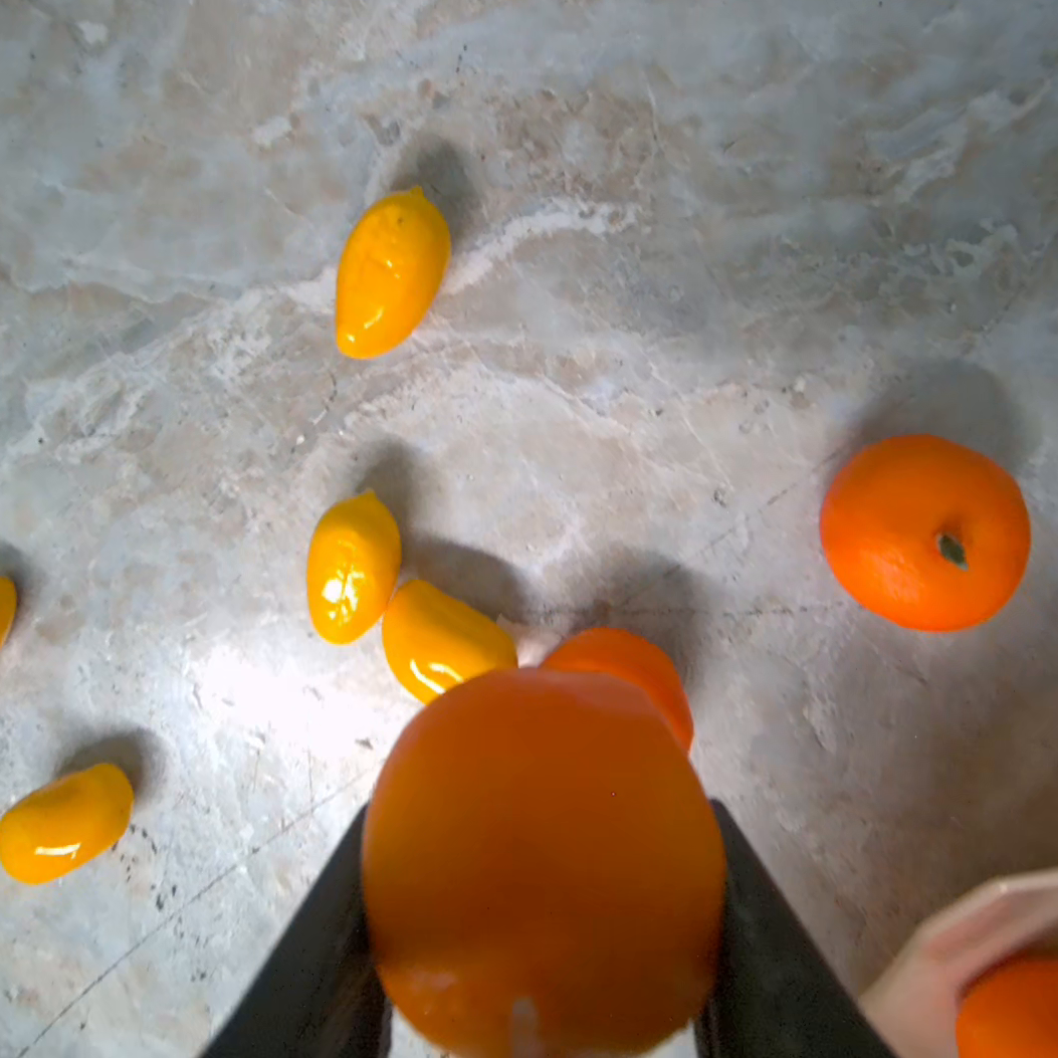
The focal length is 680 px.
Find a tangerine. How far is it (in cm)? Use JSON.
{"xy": [541, 900], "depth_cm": 6.5}
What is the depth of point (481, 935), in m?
0.06
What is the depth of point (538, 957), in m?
0.06
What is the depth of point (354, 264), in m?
0.16
